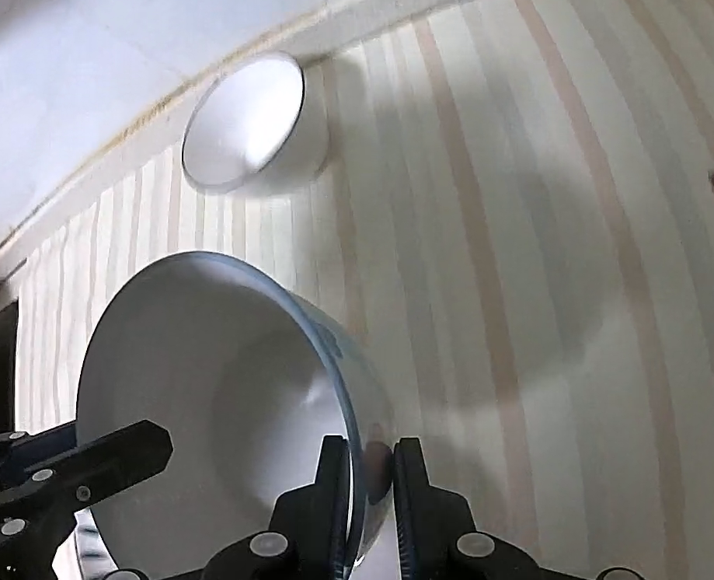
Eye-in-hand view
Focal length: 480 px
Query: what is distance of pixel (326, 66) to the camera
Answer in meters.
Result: 0.364 m
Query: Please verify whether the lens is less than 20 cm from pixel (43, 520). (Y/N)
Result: Y
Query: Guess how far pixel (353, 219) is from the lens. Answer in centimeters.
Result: 31.7 cm
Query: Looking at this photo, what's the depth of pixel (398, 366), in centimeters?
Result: 27.7 cm
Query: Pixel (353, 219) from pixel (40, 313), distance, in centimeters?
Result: 45.9 cm
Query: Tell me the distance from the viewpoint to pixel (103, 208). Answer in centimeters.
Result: 48.4 cm
